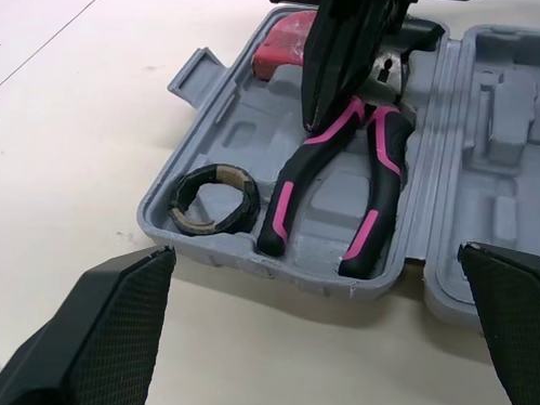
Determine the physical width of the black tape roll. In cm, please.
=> 4 centimetres
